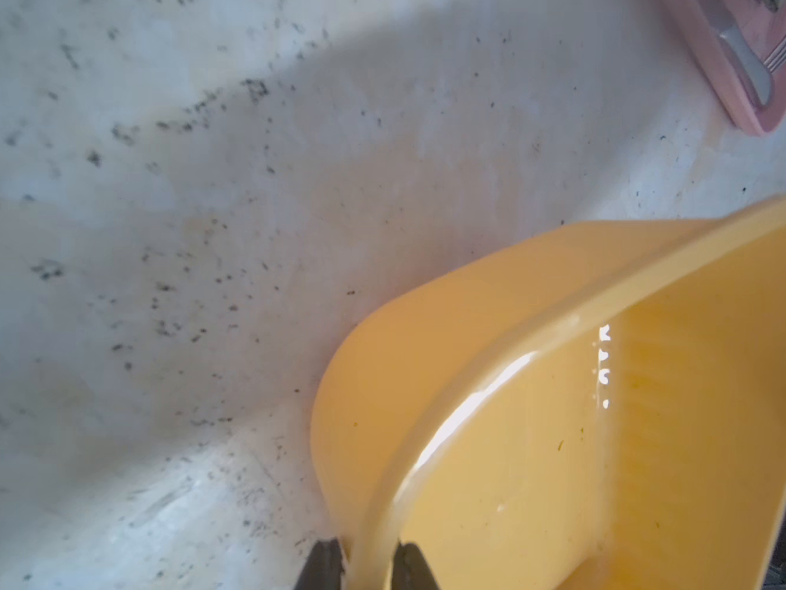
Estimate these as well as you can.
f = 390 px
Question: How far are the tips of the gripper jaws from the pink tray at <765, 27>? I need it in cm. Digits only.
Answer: 32.8

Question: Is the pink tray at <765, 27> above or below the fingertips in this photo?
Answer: above

